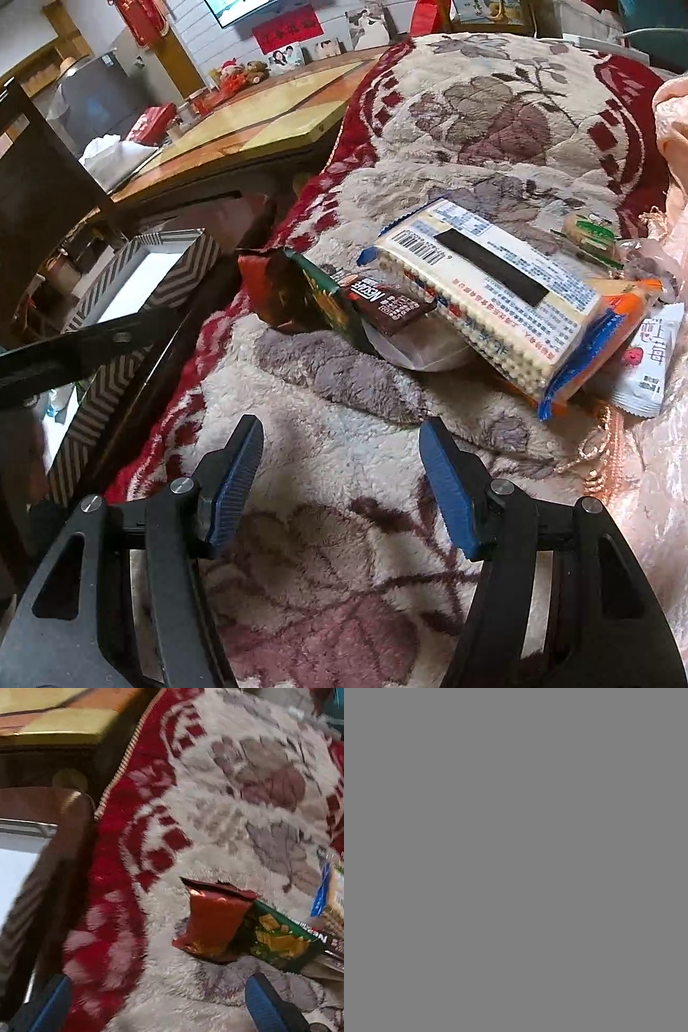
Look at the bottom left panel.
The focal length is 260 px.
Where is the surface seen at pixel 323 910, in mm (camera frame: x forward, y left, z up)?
(165, -115, -32)

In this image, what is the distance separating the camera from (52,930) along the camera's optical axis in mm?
172

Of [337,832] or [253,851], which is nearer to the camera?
[253,851]

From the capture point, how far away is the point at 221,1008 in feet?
0.523

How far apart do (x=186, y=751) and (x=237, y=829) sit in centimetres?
16.4

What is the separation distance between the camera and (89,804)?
272mm

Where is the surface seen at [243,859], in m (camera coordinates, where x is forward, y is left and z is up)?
(0.272, -0.078, 0.002)

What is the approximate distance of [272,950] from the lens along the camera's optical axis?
0.570ft

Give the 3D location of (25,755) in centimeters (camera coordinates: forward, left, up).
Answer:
(42.2, 28.3, 22.6)

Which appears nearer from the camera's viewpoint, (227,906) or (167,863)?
(227,906)

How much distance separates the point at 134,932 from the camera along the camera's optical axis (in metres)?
0.193

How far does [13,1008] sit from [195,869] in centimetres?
19.6

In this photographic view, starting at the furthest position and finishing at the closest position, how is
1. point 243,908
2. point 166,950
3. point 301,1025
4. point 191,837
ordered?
point 191,837
point 166,950
point 243,908
point 301,1025

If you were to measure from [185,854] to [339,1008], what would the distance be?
22.4 centimetres

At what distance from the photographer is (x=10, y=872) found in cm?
19.1

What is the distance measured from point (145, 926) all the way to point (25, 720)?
0.511 metres

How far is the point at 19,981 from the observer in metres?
0.136

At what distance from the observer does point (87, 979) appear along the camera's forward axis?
16.0 centimetres

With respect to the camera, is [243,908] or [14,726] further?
[14,726]

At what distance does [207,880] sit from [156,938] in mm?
79

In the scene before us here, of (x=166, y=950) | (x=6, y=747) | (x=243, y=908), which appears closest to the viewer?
(x=243, y=908)

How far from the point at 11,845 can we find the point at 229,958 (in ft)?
0.696

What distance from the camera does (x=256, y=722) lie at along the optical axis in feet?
1.338
